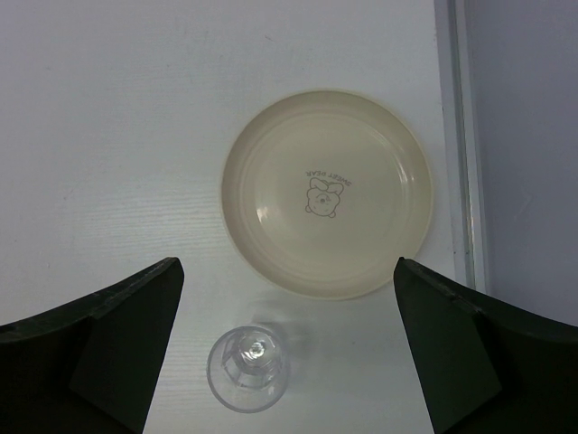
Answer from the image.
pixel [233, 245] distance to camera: 332 mm
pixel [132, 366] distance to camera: 104 mm
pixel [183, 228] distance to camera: 347 mm
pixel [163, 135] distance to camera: 359 mm
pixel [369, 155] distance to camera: 353 mm
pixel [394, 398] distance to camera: 325 mm
